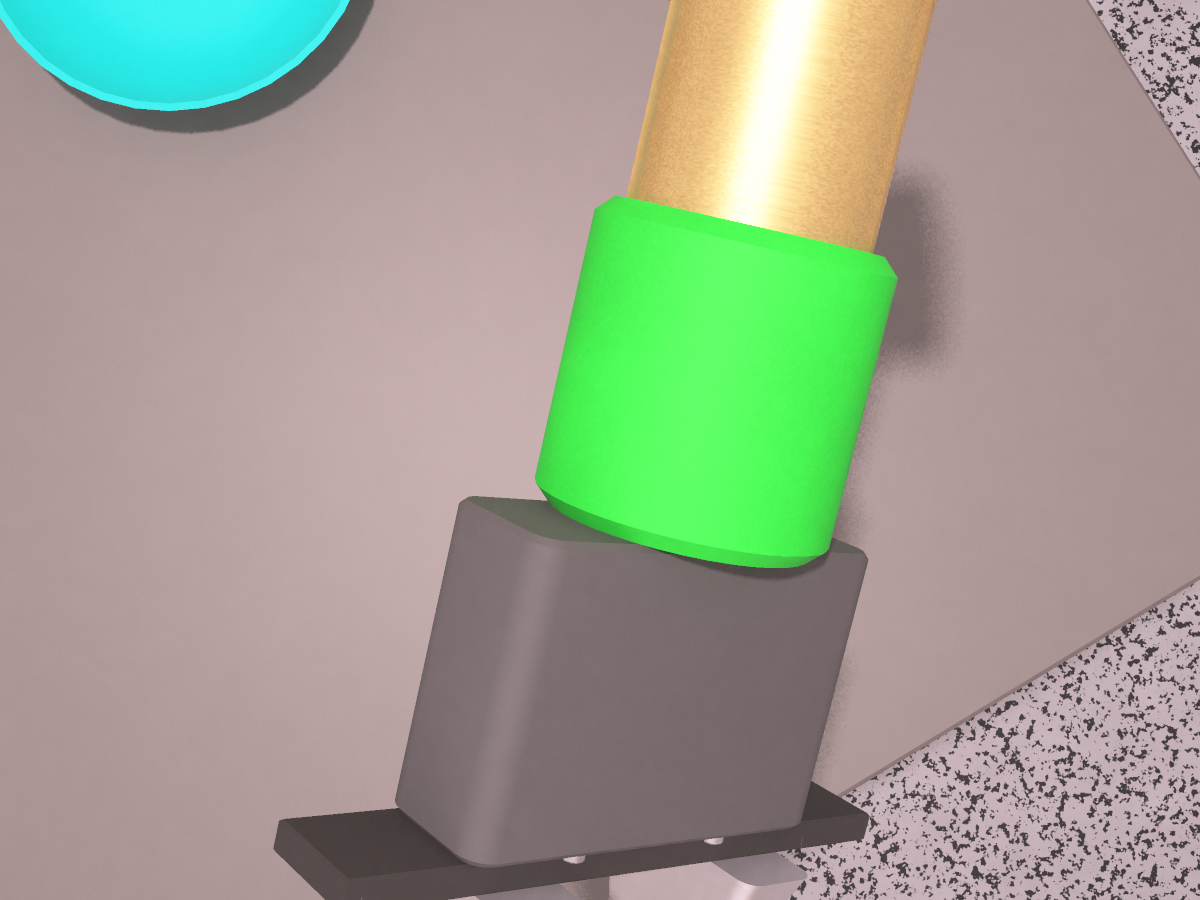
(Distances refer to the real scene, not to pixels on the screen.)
Calculate the distance from the point at (538, 585) to the point at (700, 537). Answer in a sentence. The distance of the point at (538, 585) from the point at (700, 537) is about 2.8 centimeters.
How far are the point at (811, 554) and the point at (681, 144) from each other? Answer in a sentence. The point at (811, 554) and the point at (681, 144) sit about 7.2 centimeters from each other.
What's the camera's distance to the point at (538, 585)? Answer in a sentence. In this image, the depth of the point at (538, 585) is roughly 24.4 centimeters.
